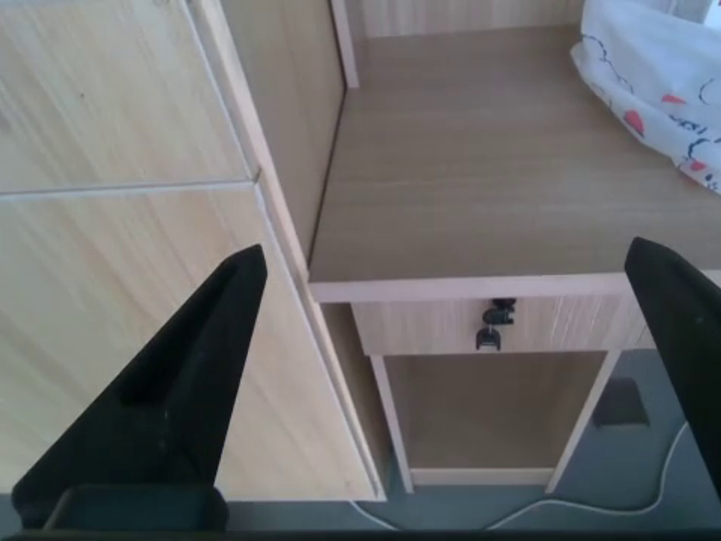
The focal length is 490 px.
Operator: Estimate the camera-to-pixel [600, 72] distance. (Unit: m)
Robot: 0.474
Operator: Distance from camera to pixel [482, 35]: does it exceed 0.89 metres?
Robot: Nope
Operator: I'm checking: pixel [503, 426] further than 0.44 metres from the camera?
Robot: Yep
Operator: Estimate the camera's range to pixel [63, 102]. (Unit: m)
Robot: 0.322
